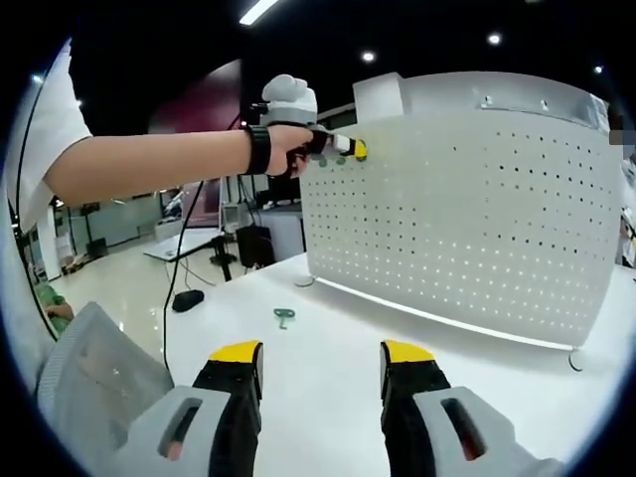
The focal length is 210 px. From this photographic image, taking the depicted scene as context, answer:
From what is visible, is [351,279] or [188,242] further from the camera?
[188,242]

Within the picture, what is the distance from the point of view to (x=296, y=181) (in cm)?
312.4

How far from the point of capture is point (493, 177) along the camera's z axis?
0.714ft

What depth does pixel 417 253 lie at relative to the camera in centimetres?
34.6

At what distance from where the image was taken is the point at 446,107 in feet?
6.134

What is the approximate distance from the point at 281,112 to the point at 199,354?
0.408 m

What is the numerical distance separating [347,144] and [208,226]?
680mm

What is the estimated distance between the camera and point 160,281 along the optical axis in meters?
2.410

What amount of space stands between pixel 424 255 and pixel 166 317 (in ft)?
1.938

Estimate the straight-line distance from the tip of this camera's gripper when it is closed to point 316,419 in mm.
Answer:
164

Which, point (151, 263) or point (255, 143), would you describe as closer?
point (255, 143)

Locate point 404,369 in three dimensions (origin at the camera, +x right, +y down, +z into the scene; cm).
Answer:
(3.6, 5.3, 7.3)

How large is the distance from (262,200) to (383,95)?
223.9cm

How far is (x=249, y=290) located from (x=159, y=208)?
19.015 feet

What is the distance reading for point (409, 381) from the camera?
2.54 inches

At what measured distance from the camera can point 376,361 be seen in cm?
27.5

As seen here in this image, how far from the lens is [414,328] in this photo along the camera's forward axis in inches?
13.09

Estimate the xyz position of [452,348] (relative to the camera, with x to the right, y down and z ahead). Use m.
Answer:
(0.214, 0.167, 0.262)

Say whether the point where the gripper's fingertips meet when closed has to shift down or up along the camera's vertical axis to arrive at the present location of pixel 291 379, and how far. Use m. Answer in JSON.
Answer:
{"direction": "down", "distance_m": 0.136}

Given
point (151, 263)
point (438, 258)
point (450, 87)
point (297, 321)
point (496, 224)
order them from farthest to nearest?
point (151, 263) → point (450, 87) → point (297, 321) → point (438, 258) → point (496, 224)

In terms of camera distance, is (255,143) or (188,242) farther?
(188,242)

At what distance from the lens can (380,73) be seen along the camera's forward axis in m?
2.190

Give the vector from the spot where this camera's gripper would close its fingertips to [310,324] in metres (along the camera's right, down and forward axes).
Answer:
(-0.031, 0.097, 0.258)

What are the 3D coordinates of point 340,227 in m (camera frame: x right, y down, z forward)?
(0.043, -0.041, 0.463)

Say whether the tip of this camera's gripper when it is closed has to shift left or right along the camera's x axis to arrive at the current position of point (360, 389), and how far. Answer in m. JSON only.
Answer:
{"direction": "right", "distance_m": 0.041}

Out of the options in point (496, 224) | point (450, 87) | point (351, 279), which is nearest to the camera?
point (496, 224)

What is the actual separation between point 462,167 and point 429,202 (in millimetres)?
83
